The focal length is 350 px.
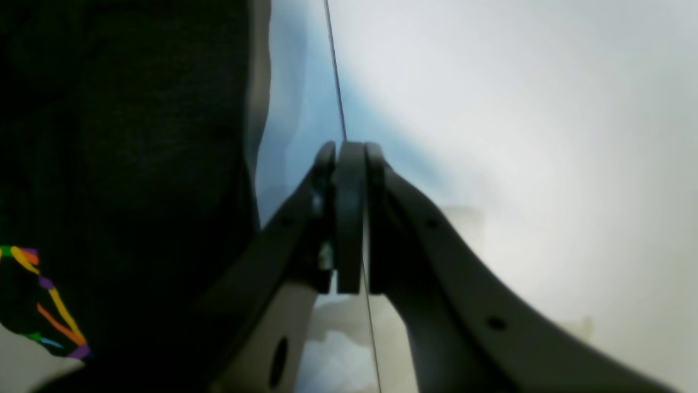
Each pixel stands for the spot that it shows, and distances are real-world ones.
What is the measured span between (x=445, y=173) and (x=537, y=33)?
0.249 feet

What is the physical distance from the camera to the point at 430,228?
8.2 cm

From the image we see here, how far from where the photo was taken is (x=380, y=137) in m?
0.18

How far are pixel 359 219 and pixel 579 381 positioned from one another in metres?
0.06

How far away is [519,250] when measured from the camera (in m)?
0.18

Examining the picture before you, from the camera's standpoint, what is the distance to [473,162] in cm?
17.2

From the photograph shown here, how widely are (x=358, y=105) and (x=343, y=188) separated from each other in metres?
0.10

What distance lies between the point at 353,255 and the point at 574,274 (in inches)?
5.69

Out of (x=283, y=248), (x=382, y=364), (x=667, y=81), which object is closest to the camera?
(x=283, y=248)

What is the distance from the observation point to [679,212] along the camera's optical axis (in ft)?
0.53

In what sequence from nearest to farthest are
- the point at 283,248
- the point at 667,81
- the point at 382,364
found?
the point at 283,248 → the point at 667,81 → the point at 382,364

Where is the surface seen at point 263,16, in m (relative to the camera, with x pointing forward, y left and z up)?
(0.177, 0.043, 0.092)

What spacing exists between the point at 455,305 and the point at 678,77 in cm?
17.4

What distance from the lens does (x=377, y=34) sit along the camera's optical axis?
16.9 centimetres

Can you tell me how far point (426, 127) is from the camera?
173 millimetres

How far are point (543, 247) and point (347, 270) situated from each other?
0.13 meters

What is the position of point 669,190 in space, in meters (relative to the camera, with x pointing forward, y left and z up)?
(0.159, -0.153, 0.003)

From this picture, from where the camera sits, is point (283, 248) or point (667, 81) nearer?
point (283, 248)

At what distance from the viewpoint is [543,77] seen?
160 mm

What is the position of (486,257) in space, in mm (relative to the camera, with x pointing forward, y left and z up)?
(180, -72, -32)

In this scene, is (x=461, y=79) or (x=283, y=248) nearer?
(x=283, y=248)

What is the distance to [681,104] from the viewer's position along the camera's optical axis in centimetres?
15.2
